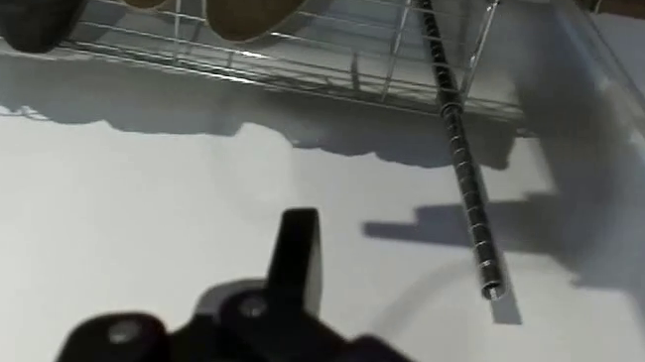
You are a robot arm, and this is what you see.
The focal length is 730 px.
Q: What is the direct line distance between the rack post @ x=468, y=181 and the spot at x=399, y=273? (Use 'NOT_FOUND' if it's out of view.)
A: Roughly 5.1 inches
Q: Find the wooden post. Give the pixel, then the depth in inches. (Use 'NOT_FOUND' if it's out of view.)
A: NOT_FOUND
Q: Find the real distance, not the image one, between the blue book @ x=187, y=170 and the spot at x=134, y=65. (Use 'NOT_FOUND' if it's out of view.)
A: NOT_FOUND
